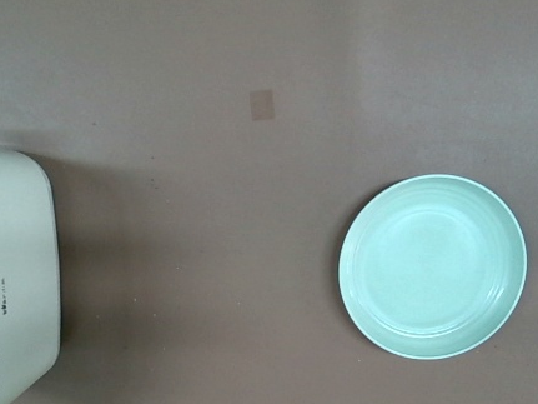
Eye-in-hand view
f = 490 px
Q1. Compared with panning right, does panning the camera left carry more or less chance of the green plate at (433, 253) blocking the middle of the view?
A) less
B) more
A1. A)

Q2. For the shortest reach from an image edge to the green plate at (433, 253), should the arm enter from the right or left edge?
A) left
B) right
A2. B)

